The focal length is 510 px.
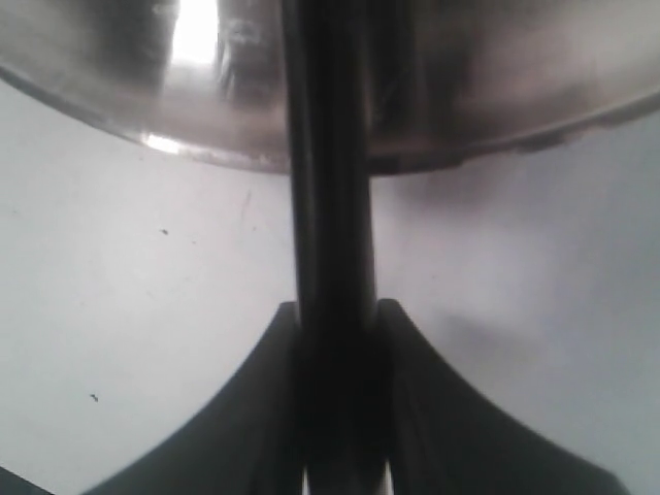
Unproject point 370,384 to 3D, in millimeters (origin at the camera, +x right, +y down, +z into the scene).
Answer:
(8, 31, 98)

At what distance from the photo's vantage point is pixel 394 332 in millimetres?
97

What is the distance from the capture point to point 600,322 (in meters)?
0.12

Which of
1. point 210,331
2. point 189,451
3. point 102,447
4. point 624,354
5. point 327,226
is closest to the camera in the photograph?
point 189,451

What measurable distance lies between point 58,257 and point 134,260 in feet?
0.09

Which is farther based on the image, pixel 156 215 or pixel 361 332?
pixel 156 215

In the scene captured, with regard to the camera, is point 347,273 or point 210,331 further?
point 210,331

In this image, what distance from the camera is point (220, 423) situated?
72mm

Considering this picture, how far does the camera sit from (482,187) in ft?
0.37

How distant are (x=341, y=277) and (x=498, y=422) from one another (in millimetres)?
39

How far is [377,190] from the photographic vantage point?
121mm

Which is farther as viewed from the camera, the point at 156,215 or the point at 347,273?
the point at 156,215

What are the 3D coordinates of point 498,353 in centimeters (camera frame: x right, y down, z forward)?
(4.3, 3.3, 13.0)

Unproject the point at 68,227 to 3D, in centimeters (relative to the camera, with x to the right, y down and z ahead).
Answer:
(-7.6, 0.1, 15.0)

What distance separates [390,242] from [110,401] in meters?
0.12

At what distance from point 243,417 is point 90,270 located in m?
0.10

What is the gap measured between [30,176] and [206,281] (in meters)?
0.06

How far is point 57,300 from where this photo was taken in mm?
164

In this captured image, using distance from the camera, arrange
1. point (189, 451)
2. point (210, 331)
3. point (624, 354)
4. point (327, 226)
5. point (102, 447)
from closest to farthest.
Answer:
point (189, 451), point (327, 226), point (624, 354), point (210, 331), point (102, 447)

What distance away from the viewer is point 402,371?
0.273 ft

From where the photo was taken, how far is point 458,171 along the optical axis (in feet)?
0.37

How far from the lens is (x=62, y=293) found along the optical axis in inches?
6.39

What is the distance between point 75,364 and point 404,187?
0.432 ft
